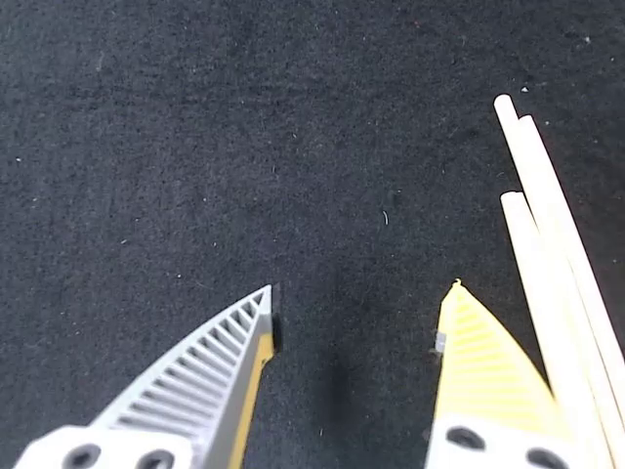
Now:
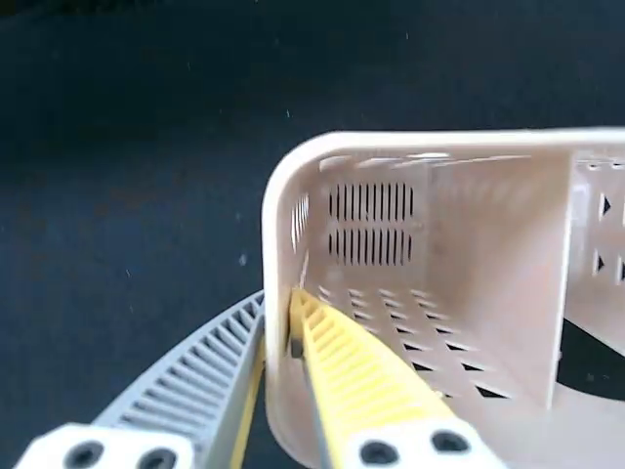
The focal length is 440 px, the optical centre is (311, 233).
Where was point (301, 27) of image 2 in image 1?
out of view
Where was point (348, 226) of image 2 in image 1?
out of view
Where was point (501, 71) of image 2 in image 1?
out of view
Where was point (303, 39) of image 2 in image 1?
out of view
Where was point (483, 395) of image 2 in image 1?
out of view
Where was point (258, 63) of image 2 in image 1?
out of view
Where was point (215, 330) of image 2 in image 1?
on the gripper
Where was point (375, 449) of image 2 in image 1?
on the gripper
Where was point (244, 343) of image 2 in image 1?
on the gripper
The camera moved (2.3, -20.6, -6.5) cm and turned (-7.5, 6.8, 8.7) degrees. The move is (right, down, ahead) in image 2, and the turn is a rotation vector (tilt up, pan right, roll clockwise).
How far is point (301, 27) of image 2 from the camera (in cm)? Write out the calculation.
Match in image 1: out of view, so can't triangulate
Depth by eye ≈ 27.5 cm
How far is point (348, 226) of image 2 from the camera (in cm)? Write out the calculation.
Match in image 1: out of view, so can't triangulate
Depth by eye ≈ 25.7 cm
